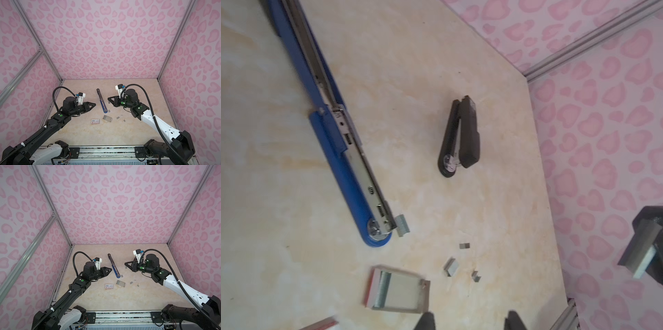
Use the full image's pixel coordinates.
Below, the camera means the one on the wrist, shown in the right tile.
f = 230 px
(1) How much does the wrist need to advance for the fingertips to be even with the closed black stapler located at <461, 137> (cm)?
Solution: 31.6 cm
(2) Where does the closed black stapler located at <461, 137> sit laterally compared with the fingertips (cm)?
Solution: left 0.7 cm
